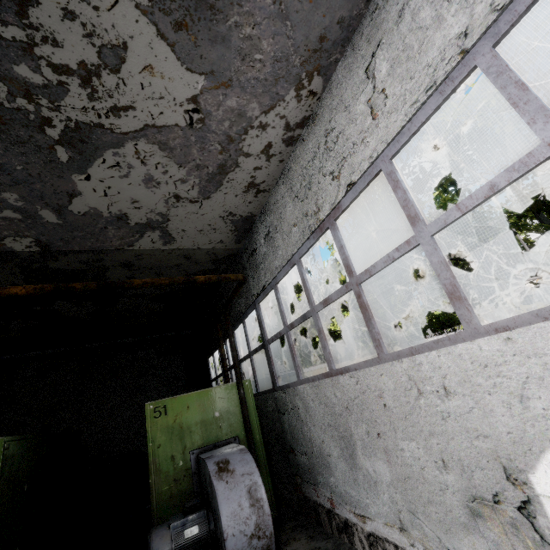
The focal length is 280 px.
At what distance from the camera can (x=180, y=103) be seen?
4203mm

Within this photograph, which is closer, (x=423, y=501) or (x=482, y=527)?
(x=482, y=527)

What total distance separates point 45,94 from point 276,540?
840cm

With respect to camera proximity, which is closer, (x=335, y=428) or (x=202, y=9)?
(x=202, y=9)

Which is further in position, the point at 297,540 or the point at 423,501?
the point at 297,540

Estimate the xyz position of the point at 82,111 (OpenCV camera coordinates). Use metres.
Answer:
(-2.77, -2.36, 3.97)

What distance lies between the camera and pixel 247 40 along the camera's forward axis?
3.68 metres

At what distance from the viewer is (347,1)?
356cm

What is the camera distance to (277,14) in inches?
138

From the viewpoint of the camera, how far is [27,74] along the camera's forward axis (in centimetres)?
343

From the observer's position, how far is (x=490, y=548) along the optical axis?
8.87ft

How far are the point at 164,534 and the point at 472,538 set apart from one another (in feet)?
12.1

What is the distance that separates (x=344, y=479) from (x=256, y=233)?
18.6ft

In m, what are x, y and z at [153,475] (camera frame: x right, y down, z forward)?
(-2.02, 3.33, 4.57)

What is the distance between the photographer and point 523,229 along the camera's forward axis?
6.18 m

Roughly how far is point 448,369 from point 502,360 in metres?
0.55

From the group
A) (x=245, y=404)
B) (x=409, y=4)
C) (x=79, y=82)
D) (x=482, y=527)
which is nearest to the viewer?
(x=482, y=527)

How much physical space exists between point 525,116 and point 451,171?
520 centimetres

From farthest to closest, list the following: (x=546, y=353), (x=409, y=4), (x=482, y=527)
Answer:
(x=409, y=4) > (x=482, y=527) > (x=546, y=353)

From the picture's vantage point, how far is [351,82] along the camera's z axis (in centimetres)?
403

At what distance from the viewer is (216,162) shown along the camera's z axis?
17.7ft

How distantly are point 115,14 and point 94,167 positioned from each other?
242 cm

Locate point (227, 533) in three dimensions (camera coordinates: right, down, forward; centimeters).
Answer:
(-60, 323, 344)
